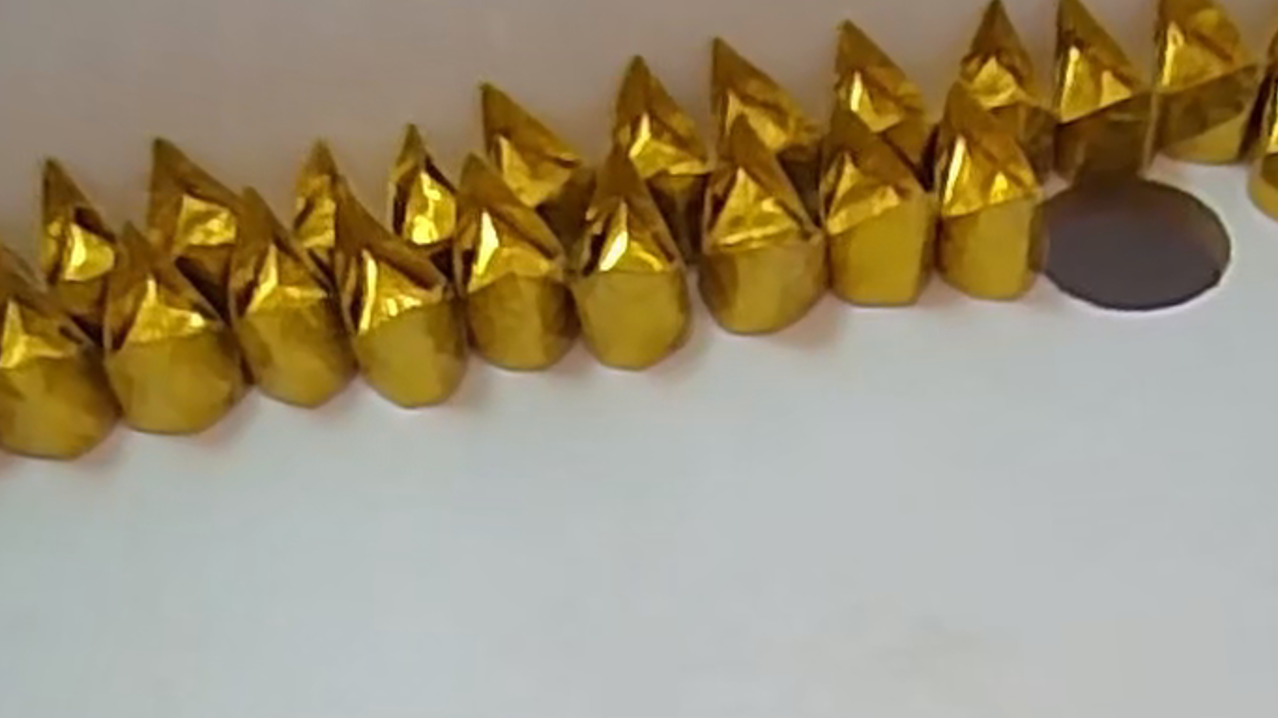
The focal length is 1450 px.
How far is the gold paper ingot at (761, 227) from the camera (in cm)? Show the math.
Edges: (746, 119), (746, 336)
Actual size ≈ 6.5 cm
Apparent size = 336 - 119 = 217 px
Depth = focal length * actual size / apparent size = 1450 * 6.5 / 217 = 43.4 cm
